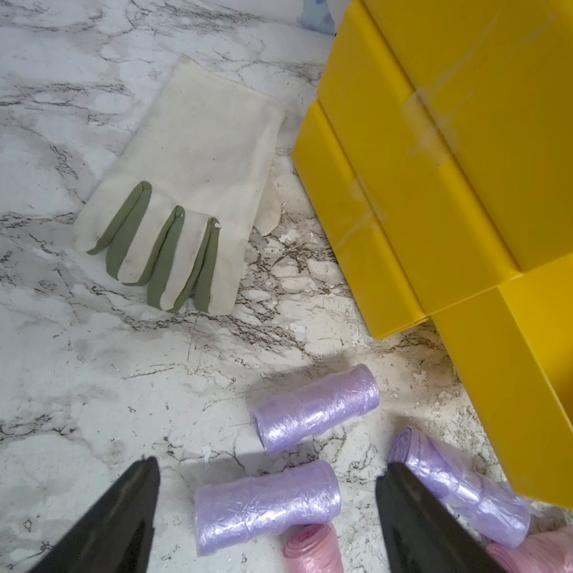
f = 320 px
### Vertical offset of the purple roll @ x=246, y=508 w.r.t. gripper axis, tool frame. In mm, please. Use signs: + is down.
+131

### distance gripper fingertips→the pink roll @ x=313, y=550? In mm, please.
165

### How far should you strafe to line up with the purple roll @ x=246, y=508? In mm, please. Use signs: + is right.
-13

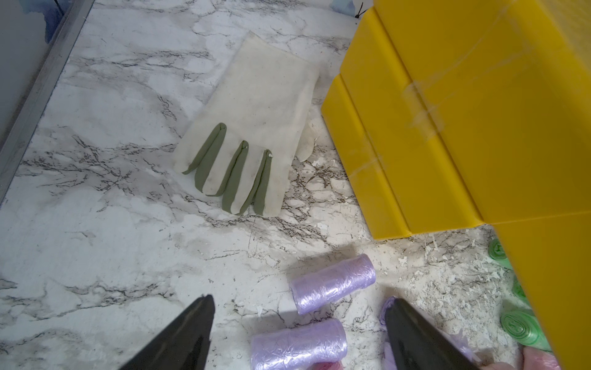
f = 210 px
### Vertical offset of the green roll @ x=520, y=324 w.r.t. gripper axis, tool frame. In mm, please. Use signs: + is down.
+187

### distance gripper fingertips→the yellow drawer @ x=376, y=199? In mm, please.
187

### How far should you strafe to line up with the green roll @ x=520, y=324? In mm, please. Count right as positive.
+295

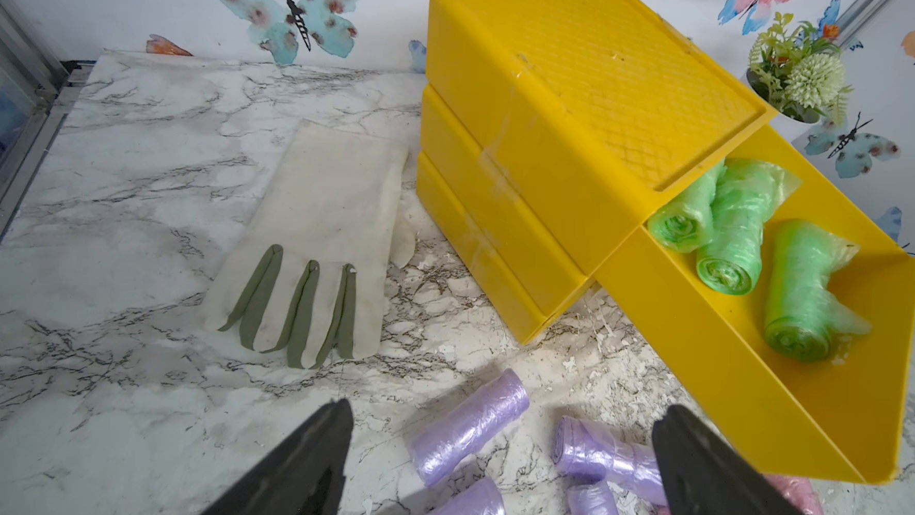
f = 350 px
### distance gripper fingertips→the green roll @ x=806, y=316? In mm, please.
219

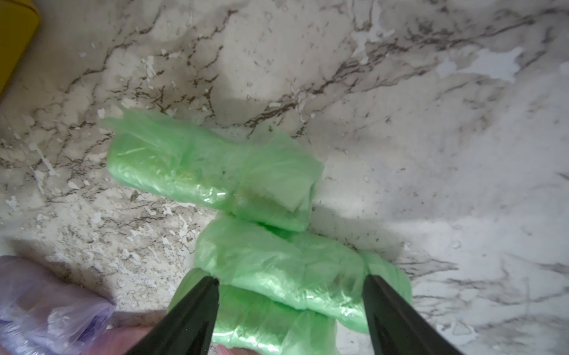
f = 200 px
### distance gripper fingertips→the crinkly green plastic trash-bag roll @ x=257, y=324? In mm, please.
38

